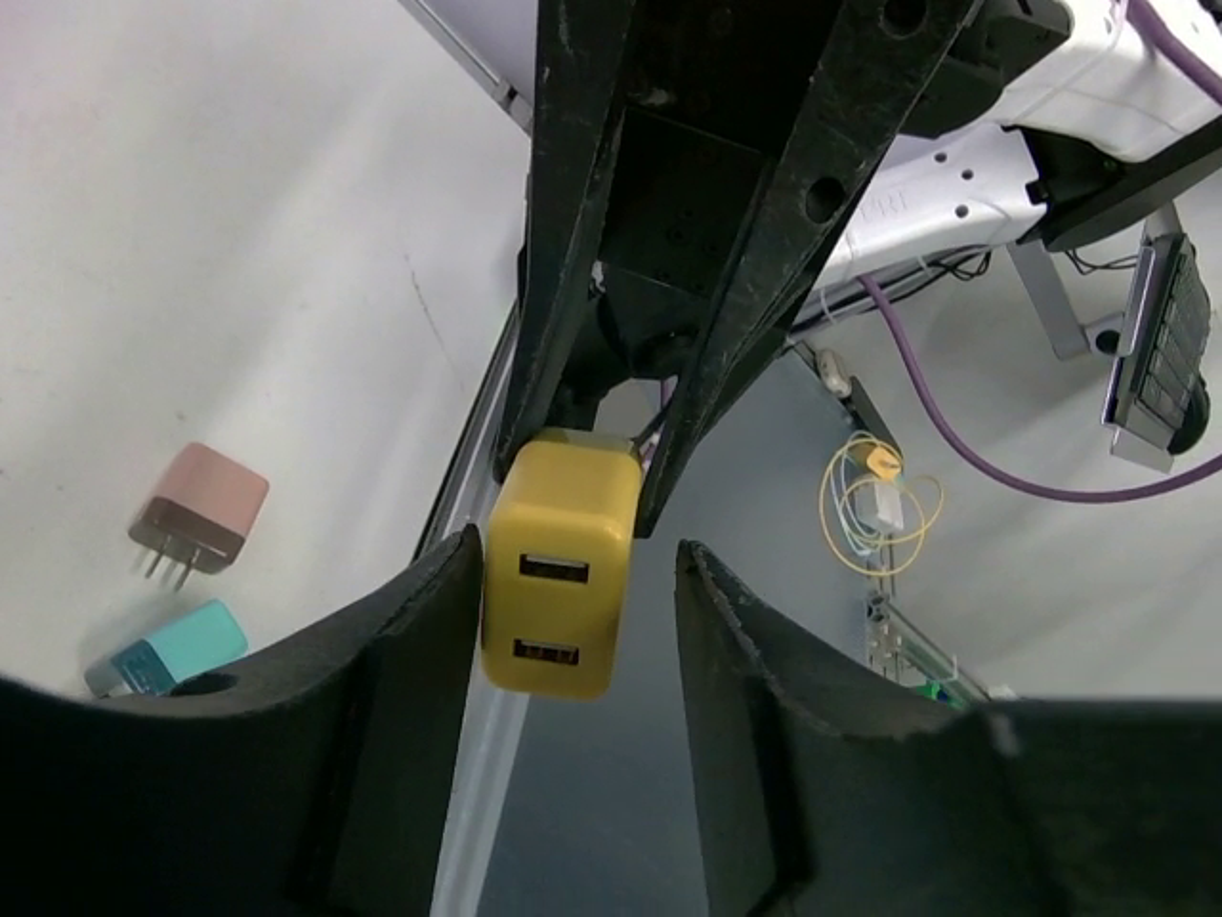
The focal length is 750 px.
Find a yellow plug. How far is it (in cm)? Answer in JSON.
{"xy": [562, 520], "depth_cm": 13.1}
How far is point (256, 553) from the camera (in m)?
0.359
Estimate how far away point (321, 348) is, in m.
0.424
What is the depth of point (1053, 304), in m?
0.743
